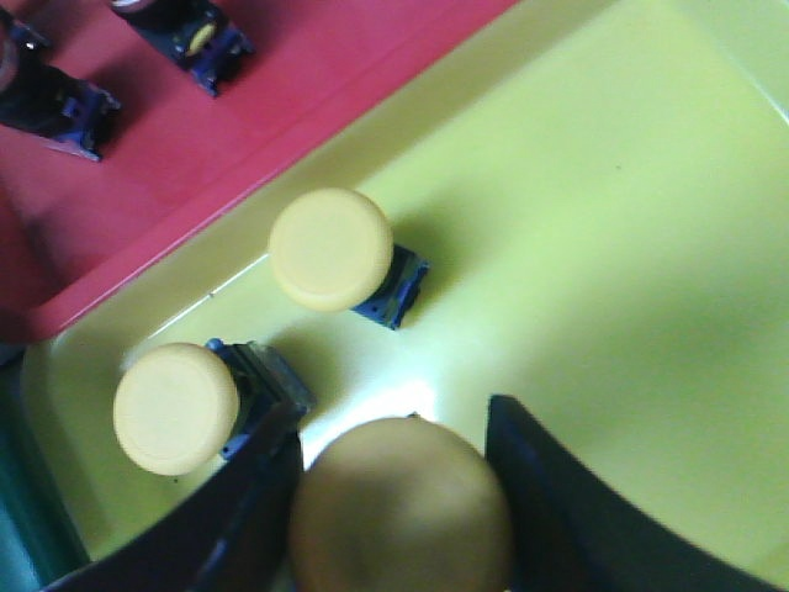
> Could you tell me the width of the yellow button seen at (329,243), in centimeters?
Around 3.7 centimeters, I'd say.
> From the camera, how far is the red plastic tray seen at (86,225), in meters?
The red plastic tray seen at (86,225) sits about 0.281 meters away.
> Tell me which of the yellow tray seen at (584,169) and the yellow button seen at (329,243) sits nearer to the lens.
The closer one is the yellow button.
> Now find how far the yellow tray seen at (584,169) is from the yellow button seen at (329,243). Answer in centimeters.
~12.0 centimeters
